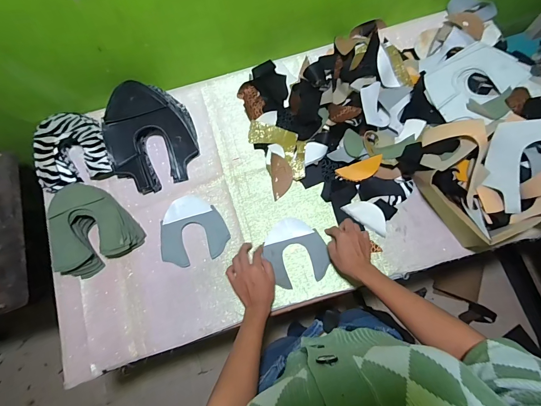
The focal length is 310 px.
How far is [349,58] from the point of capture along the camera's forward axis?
703mm

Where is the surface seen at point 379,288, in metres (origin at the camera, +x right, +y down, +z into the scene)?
(0.189, 0.146, 0.522)

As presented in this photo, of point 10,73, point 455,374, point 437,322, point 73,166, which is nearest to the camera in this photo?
point 455,374

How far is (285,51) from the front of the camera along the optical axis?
783 mm

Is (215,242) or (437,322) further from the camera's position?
(215,242)

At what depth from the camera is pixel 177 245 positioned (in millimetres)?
713

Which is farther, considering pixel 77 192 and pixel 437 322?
pixel 77 192

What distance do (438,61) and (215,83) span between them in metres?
0.567

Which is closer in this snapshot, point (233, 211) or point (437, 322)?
point (437, 322)

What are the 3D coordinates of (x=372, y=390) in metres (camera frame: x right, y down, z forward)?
(0.086, 0.156, 0.254)

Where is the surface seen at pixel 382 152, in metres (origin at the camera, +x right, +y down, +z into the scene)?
(0.257, -0.115, 0.684)

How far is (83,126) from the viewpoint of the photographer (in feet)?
2.445

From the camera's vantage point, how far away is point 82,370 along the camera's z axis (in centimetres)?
67.5

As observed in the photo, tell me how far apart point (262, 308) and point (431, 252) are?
0.392m

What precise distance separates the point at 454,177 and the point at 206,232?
55.8 cm

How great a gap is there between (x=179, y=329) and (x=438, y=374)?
0.553 m

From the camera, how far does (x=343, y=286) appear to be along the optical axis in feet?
2.161

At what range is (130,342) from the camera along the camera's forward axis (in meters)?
0.686

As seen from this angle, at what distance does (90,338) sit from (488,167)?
0.928 m

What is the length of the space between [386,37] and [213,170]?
577 mm

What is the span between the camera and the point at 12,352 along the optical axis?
1.485m

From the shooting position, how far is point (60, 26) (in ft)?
1.946

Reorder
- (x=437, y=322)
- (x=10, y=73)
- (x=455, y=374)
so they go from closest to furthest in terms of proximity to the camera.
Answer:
(x=455, y=374)
(x=437, y=322)
(x=10, y=73)
